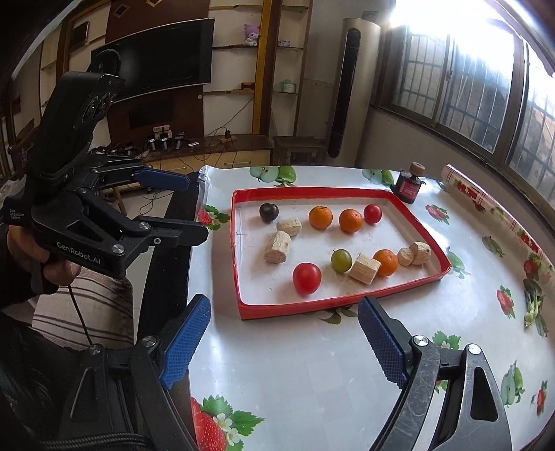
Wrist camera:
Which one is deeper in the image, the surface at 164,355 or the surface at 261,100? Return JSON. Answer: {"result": "surface at 261,100"}
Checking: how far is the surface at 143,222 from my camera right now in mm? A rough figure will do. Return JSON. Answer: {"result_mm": 109}
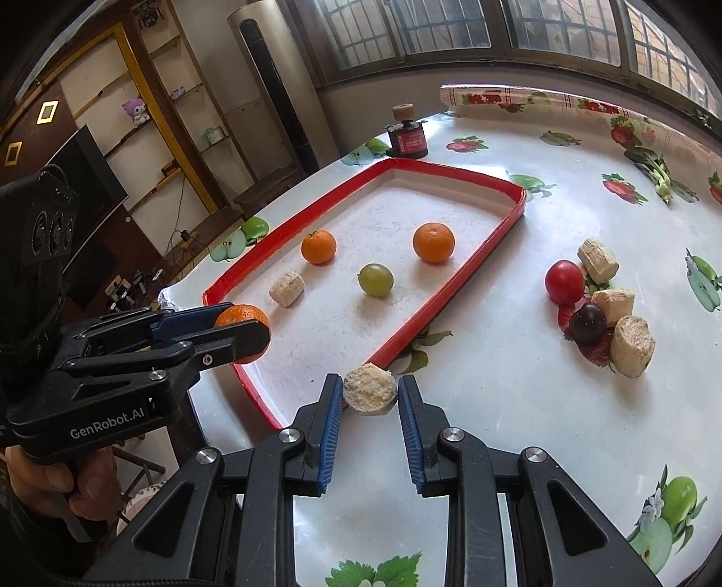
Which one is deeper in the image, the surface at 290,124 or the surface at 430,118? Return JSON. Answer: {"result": "surface at 290,124"}
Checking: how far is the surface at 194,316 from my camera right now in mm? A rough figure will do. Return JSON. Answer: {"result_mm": 145}
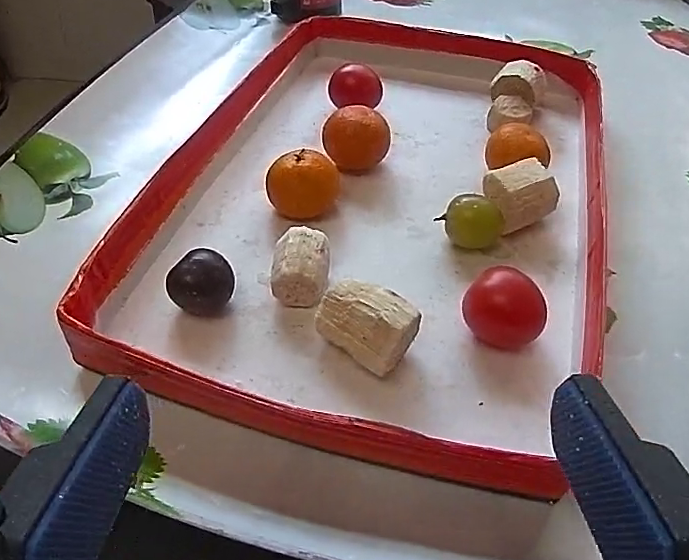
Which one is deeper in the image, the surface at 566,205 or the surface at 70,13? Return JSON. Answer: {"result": "surface at 70,13"}
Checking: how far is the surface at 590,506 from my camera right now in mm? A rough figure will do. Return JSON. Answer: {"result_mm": 95}
